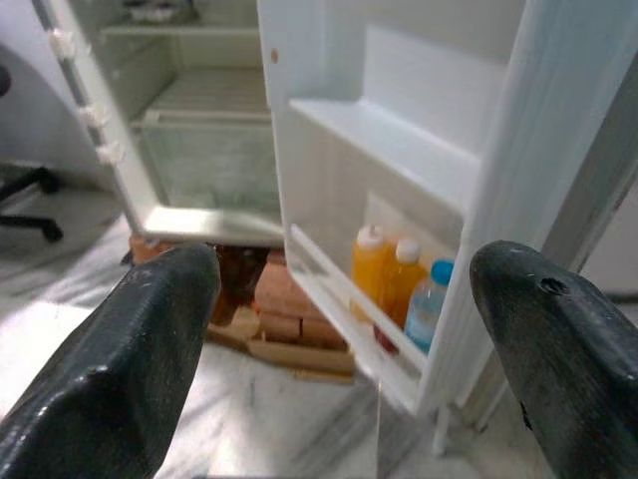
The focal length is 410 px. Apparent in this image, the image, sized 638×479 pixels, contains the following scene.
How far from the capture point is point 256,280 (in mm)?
1108

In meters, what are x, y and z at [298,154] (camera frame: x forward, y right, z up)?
(0.592, -0.034, 0.126)

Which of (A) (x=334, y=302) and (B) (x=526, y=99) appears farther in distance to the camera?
(A) (x=334, y=302)

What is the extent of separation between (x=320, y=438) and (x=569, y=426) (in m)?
0.84

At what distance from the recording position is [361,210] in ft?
2.06

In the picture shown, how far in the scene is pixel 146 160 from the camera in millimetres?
897

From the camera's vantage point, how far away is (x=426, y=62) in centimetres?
40.2

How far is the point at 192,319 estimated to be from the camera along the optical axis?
8.3 centimetres

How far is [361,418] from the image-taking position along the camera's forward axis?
0.85 m

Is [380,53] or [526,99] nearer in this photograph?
[526,99]

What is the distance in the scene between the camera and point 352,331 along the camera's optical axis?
0.63m

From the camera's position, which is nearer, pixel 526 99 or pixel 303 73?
pixel 526 99

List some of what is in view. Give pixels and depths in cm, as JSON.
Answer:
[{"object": "blue cap", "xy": [442, 270], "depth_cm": 44.9}]

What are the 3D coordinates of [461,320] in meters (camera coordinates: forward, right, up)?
(0.405, 0.138, -0.080)

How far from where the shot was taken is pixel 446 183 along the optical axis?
378mm

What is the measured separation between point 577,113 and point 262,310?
731 mm

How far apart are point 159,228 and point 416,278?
64.3 cm

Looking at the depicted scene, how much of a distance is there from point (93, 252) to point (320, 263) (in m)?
0.89
